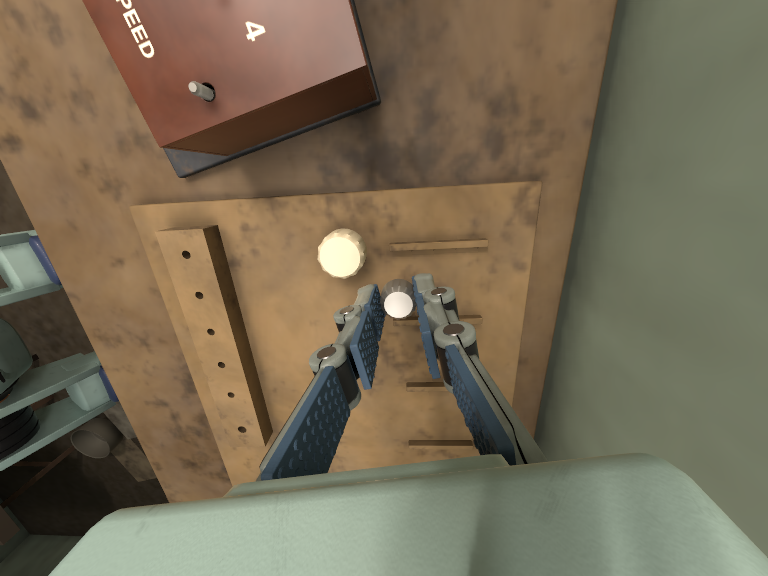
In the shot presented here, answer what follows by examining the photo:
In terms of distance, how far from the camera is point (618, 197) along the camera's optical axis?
0.20 meters

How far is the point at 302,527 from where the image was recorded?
0.129ft

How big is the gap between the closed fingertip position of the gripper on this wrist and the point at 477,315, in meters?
0.12

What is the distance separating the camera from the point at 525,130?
0.698ft

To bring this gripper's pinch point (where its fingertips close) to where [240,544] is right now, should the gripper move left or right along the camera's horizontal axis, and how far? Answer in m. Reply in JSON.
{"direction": "left", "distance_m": 0.028}

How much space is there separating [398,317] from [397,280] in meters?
0.02

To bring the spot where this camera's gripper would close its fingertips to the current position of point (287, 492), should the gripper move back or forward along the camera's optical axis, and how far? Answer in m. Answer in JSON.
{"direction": "back", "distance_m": 0.124}

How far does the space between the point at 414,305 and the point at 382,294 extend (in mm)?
22

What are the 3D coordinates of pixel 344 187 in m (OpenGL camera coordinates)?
(-0.033, 0.084, -0.234)

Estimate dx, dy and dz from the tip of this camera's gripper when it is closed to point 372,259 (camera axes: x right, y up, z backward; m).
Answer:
(-0.018, 0.038, -0.074)

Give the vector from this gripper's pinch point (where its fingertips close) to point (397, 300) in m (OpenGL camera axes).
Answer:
(0.000, 0.005, -0.007)

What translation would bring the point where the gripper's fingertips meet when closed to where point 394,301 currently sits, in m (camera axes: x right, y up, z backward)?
(-0.002, 0.005, -0.007)

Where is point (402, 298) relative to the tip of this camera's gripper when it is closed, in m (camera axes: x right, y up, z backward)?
(0.003, 0.006, -0.006)

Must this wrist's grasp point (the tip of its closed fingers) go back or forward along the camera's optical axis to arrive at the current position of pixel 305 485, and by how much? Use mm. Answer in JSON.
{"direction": "back", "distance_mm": 118}

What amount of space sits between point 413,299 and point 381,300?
0.02 meters

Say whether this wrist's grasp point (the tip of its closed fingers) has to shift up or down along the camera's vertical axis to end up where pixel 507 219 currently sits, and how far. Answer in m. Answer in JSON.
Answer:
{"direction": "up", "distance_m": 0.068}

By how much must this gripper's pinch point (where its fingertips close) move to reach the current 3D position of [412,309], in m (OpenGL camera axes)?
(0.010, -0.001, -0.009)

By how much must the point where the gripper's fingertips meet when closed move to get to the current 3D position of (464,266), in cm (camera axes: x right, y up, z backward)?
(6.1, 3.1, -7.1)

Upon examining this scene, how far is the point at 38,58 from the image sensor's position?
0.21 metres

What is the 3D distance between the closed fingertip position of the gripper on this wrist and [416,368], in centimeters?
13.3
